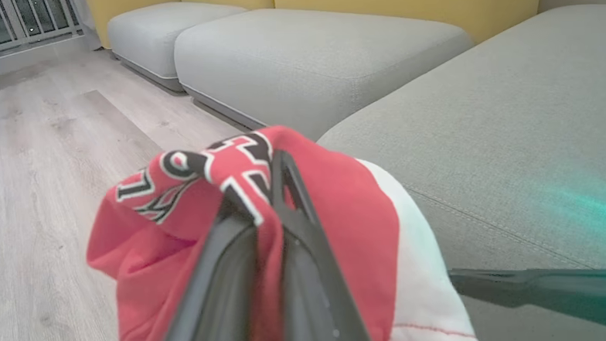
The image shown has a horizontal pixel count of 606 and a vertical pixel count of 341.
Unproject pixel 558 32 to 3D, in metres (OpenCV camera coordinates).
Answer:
(0.615, -0.332, 0.899)

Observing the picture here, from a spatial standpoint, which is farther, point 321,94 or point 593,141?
point 321,94

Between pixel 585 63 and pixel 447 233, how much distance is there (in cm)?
51.0

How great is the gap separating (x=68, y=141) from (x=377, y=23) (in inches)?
56.06

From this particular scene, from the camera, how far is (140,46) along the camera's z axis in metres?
2.025

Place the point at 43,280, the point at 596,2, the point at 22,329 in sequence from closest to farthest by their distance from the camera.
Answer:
the point at 22,329, the point at 43,280, the point at 596,2

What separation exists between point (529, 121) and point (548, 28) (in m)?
0.538

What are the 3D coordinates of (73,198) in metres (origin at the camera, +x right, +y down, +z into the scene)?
(-0.771, 0.096, 1.241)

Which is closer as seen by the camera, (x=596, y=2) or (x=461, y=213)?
(x=461, y=213)

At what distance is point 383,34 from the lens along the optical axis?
1103 millimetres

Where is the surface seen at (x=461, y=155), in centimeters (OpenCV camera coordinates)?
(22.1, -2.3, 55.0)

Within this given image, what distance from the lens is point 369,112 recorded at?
2.313ft

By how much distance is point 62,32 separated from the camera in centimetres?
328.2

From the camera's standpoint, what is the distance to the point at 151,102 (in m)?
1.923

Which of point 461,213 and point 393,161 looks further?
point 393,161

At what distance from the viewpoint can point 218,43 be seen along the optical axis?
137.9 cm

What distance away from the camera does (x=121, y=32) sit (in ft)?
7.389

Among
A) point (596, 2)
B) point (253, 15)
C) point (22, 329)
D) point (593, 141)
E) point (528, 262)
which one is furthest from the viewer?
point (253, 15)

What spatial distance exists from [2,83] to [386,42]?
306.2cm

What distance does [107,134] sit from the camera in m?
1.630

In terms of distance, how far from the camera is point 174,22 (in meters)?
1.794

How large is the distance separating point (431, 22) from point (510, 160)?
0.829m

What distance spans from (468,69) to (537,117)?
233mm
